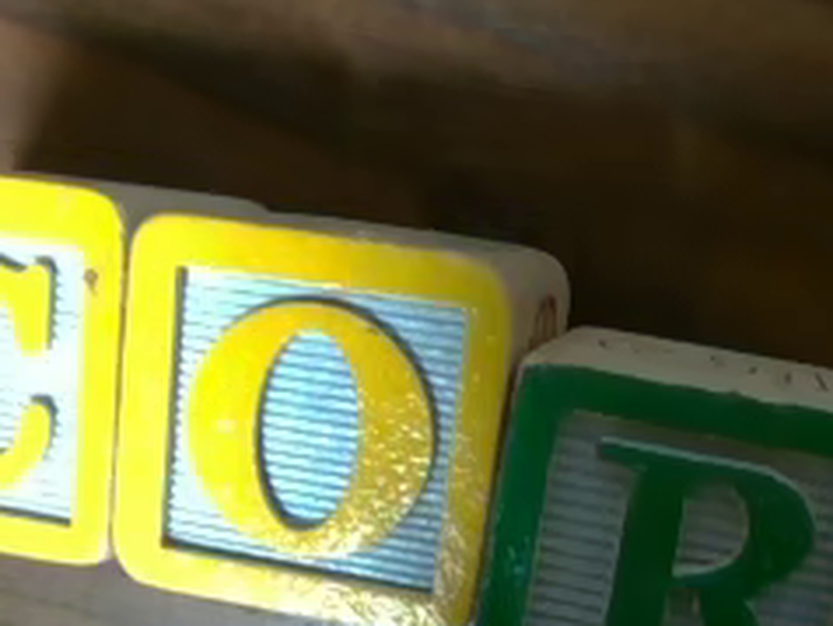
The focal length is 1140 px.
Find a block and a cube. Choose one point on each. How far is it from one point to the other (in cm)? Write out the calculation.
Block: pixel (712, 473), depth: about 8.2 cm
Cube: pixel (330, 333), depth: about 8.5 cm
Offset across the image: about 3.0 cm
Depth offset = 8.5 - 8.2 = 0.3 cm
Total distance = sqrt(offset across the image^2 + depth offset^2) = sqrt(3.0^2 + 0.3^2) = 3.0 cm
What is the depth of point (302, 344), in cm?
8.5
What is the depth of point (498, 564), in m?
0.085
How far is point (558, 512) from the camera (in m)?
0.084
